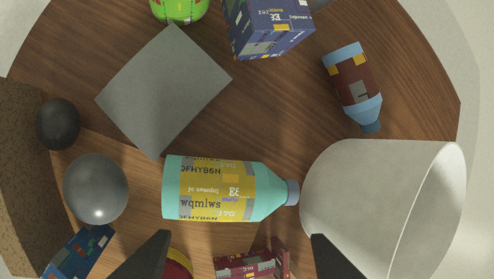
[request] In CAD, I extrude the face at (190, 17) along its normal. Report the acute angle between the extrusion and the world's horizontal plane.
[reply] 0°
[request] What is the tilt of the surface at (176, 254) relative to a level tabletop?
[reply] 90°
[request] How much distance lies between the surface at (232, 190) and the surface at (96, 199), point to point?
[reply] 120mm
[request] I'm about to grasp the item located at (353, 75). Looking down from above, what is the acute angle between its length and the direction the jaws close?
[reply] 61°
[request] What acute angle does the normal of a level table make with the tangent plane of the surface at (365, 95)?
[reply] 59°
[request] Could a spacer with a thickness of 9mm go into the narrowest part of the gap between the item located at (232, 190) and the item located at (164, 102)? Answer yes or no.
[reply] No
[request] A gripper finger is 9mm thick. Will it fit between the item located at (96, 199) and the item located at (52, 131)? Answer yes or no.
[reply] Yes
